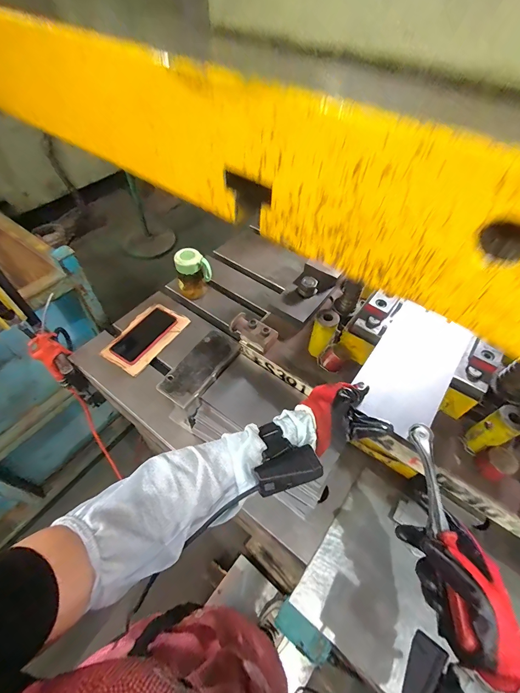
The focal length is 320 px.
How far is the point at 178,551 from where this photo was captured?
0.32m

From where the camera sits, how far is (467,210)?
146 millimetres

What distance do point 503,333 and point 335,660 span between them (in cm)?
154.7

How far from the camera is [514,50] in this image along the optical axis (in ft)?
0.50

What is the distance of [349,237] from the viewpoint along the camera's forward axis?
19.1 centimetres

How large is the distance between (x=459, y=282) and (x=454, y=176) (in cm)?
5.4

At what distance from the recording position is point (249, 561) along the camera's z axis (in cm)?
122.0

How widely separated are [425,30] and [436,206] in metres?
0.10

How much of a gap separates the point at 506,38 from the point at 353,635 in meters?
0.67

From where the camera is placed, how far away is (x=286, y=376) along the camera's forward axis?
2.004 feet

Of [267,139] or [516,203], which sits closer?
[516,203]

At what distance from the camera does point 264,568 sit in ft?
3.91

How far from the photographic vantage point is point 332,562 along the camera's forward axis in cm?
52.7

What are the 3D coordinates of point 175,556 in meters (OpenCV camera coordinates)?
(-0.084, 0.210, 0.320)

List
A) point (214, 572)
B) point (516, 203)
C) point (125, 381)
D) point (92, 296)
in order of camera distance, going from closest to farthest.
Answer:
point (516, 203) < point (125, 381) < point (92, 296) < point (214, 572)

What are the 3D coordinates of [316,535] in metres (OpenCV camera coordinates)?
(0.097, 0.327, 0.553)

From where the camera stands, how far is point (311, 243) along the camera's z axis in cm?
21.3

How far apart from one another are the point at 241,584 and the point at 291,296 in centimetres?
110.7

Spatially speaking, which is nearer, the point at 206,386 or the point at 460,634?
the point at 460,634

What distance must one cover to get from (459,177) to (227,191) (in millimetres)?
150

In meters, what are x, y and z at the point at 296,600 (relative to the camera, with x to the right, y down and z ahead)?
(0.058, 0.401, 0.504)

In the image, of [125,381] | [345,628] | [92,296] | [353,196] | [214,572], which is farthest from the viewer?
[214,572]

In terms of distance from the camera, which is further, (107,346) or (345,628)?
(107,346)
